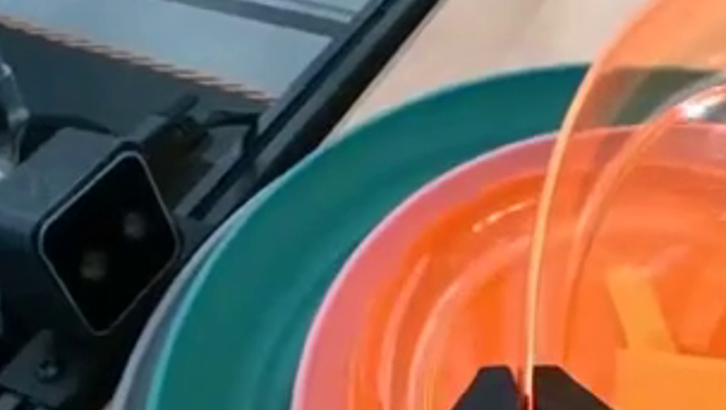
(1) The point at x=501, y=291 — depth in centimeters?
Solution: approximately 19.7 cm
(2) Would you say the point at x=655, y=128 lies more than 7 cm from where the camera is?
Solution: yep
(3) Which is nearer to the camera, would you say: the point at x=329, y=97 or the pale pink plate at x=331, y=399?
Solution: the pale pink plate at x=331, y=399
(4) Need to know if the point at x=22, y=346 is further from the camera than the point at x=207, y=154.
Solution: nope
(5) How far does the camera sit from the point at x=164, y=185 in centimeters?
Solution: approximately 24.8 cm
(6) Need depth of the point at x=56, y=339 from the camera. Use centimeters.
Solution: approximately 22.4 cm
